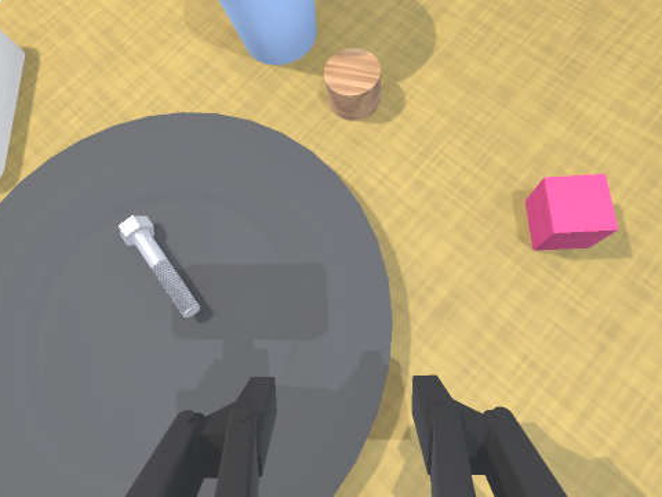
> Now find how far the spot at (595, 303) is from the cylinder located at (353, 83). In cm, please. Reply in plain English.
The distance separating the cylinder located at (353, 83) and the spot at (595, 303) is roughly 17.6 centimeters.
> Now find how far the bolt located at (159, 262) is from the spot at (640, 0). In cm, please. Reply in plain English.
The distance separating the spot at (640, 0) and the bolt located at (159, 262) is roughly 33.6 centimeters.
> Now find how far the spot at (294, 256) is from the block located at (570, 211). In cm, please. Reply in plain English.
The distance separating the block located at (570, 211) and the spot at (294, 256) is roughly 14.1 centimeters.
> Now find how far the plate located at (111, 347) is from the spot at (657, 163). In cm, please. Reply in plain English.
The distance separating the spot at (657, 163) and the plate located at (111, 347) is roughly 31.9 centimeters.
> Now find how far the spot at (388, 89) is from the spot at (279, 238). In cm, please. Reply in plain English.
The distance separating the spot at (279, 238) and the spot at (388, 89) is roughly 11.9 centimeters.
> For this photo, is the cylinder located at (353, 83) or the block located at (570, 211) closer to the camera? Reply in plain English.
When the cylinder located at (353, 83) and the block located at (570, 211) are compared by distance to the camera, the closer is the block.
